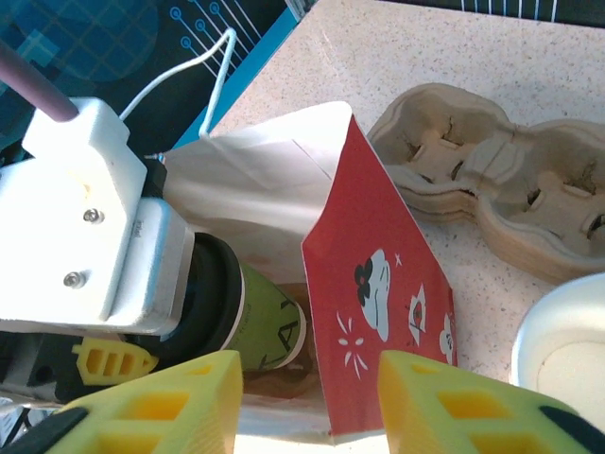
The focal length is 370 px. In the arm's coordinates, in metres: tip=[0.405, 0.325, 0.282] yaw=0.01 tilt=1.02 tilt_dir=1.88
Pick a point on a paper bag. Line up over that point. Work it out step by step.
Paper bag: at (377, 284)
Where the gripper would land: (348, 380)
Error right in the image ≈ 0.004 m
Error up in the image ≈ 0.042 m
Image right, in the arm's axes = (cos(yaw), sin(yaw)) = (cos(0.01), sin(0.01)) = (1.000, 0.010)
Image up, in the arm's axes = (-sin(yaw), cos(yaw)) = (-0.010, 1.000)
Move = error right × image right + error up × image up = 0.004 × (1.000, 0.010) + 0.042 × (-0.010, 1.000) = (0.004, 0.042) m
Goal = tip + move = (0.405, 0.325) + (0.004, 0.042) = (0.409, 0.367) m
Distance to move = √(0.004² + 0.042²) = 0.042 m
Already lined up (within 0.02 m)? 0.042 ≥ 0.02, so no
